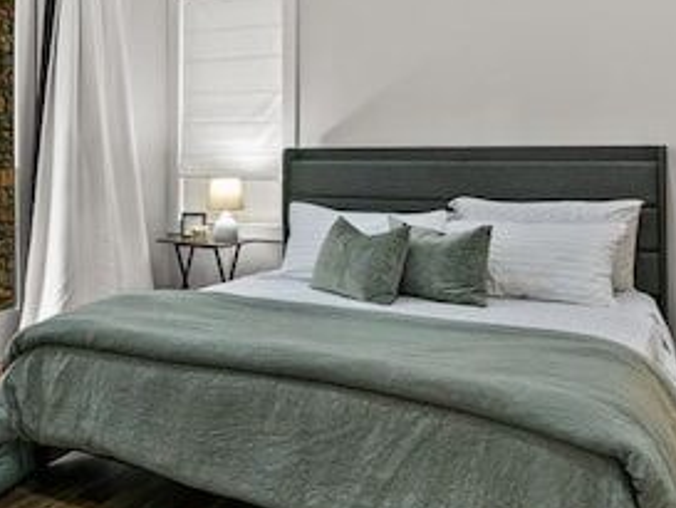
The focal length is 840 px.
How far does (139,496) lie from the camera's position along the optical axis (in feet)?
9.22

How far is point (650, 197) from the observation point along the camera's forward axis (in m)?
3.81

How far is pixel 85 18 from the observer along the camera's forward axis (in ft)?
13.5

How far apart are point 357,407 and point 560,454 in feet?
1.67

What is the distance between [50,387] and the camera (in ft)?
8.81

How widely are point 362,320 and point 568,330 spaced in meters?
0.66

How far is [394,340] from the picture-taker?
2.55 meters

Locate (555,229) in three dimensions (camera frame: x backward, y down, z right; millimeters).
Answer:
(-3551, -112, 875)

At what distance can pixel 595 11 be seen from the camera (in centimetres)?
388

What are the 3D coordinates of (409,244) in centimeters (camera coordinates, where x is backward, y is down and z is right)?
(-342, -5, 28)

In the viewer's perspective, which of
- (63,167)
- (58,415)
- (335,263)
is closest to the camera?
(58,415)

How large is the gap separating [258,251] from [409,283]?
156 cm

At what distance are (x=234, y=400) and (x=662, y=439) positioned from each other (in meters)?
1.08

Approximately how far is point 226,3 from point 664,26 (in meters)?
2.33

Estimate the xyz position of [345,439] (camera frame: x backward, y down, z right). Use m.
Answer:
(-2.27, 0.47, 0.01)

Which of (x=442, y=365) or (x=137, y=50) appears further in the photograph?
(x=137, y=50)

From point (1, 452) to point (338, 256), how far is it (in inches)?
57.1

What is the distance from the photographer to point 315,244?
3944 mm

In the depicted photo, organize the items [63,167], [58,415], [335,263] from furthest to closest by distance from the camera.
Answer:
[63,167] → [335,263] → [58,415]

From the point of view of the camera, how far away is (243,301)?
311 cm

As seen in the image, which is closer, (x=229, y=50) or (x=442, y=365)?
(x=442, y=365)

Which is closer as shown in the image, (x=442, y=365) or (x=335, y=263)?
(x=442, y=365)

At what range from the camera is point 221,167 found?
4.84 m
